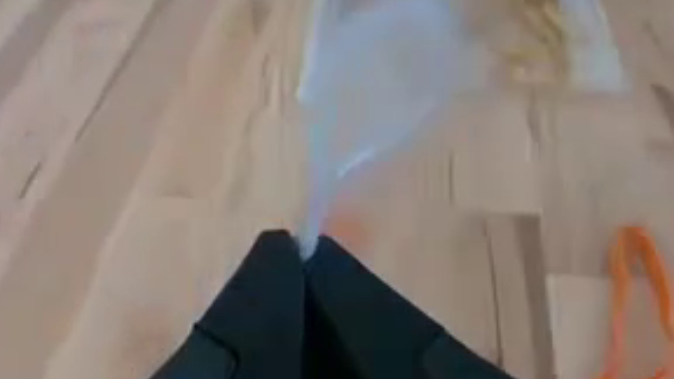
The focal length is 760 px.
Between pixel (544,338) and pixel (209,94), the more distant from the lens is pixel (209,94).
The camera sees pixel (186,83) at a depth of 40.5 cm.
Relative to the camera, pixel (101,190) sits at a depth of 34.5 cm.
Between pixel (200,291) and pixel (525,24), the one that comes first in depth is pixel (200,291).
Measured from the camera, pixel (523,328) is 28.0 cm away.
As the crow flies, pixel (525,24) to pixel (544,338) is 20.3 cm.
